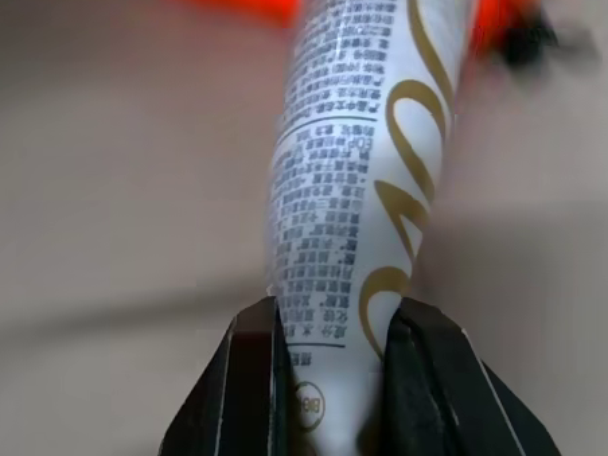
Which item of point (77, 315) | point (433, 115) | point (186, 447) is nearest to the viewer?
point (186, 447)

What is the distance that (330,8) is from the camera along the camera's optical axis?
0.090 meters

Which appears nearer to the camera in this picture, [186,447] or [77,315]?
[186,447]

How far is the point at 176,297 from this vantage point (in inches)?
4.93

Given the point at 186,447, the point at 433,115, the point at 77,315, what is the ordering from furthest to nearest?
the point at 77,315
the point at 433,115
the point at 186,447

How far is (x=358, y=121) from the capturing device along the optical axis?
81mm

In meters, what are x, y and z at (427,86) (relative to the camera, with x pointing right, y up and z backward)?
(0.019, 0.022, -0.086)

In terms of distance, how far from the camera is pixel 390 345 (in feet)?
0.246

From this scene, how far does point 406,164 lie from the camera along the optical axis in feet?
0.265

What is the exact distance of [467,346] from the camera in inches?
2.84

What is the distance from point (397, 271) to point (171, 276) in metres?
0.068

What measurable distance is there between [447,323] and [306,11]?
5.8cm

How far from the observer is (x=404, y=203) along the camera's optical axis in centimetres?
8.0

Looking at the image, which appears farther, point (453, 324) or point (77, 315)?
point (77, 315)

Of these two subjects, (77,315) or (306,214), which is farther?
(77,315)

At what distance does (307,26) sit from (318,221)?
36 mm

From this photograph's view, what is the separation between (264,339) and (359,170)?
2.8 centimetres

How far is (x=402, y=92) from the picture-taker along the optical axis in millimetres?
83

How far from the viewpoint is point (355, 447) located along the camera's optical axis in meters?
0.069

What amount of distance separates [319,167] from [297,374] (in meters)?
0.030

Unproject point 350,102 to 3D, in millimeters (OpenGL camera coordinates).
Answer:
(7, 19, -82)

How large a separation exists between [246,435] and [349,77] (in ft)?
0.179

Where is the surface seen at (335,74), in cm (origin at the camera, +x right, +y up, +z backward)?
(0.5, 2.4, -8.4)
